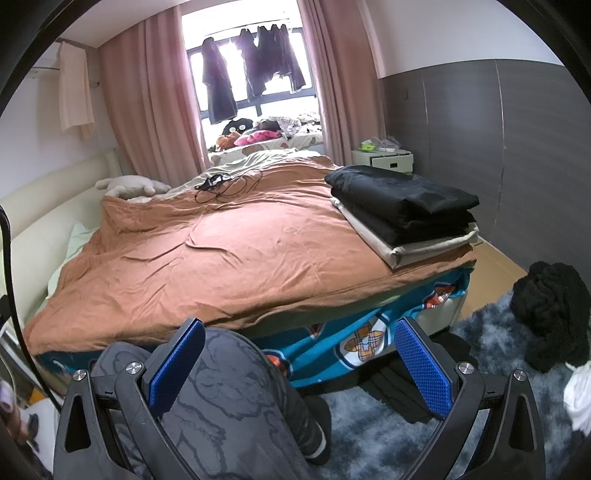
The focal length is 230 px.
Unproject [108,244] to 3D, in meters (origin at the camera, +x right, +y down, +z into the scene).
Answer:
(-1.123, -0.057, 0.997)

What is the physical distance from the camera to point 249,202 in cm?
103.3

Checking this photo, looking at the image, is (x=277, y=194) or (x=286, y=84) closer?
(x=277, y=194)

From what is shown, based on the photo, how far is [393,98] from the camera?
156.3 centimetres

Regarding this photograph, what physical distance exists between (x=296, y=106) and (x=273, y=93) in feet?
1.095

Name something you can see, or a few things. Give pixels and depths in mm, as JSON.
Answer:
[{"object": "grey rug", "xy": [369, 425], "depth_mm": 515}, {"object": "brown cover", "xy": [229, 251], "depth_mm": 642}]

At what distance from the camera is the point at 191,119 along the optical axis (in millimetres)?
1549

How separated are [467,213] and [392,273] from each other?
25.5 centimetres

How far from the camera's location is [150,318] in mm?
445

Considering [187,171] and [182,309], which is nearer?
[182,309]

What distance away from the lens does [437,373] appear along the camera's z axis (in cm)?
6.6

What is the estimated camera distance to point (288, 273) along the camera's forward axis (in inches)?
20.25

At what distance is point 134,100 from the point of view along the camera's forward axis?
128.5 centimetres

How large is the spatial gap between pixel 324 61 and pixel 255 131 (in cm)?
97.7

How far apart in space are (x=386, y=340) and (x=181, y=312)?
20.15 inches

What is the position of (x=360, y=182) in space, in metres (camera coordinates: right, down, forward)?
(0.151, -0.177, 0.535)

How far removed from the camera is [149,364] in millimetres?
69

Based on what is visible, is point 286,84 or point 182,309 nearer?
point 182,309
